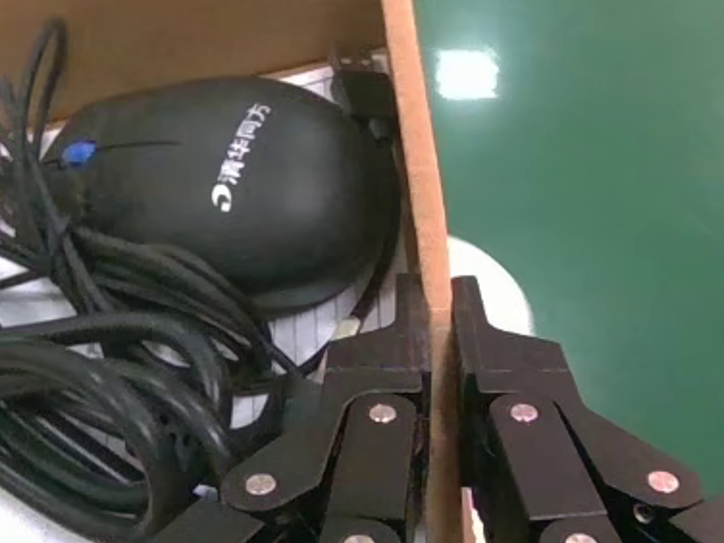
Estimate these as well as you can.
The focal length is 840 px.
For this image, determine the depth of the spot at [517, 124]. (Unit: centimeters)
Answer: 125.0 centimeters.
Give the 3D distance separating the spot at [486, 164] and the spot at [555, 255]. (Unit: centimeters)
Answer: 17.3 centimeters.
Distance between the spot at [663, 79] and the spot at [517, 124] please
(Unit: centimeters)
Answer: 25.8 centimeters.
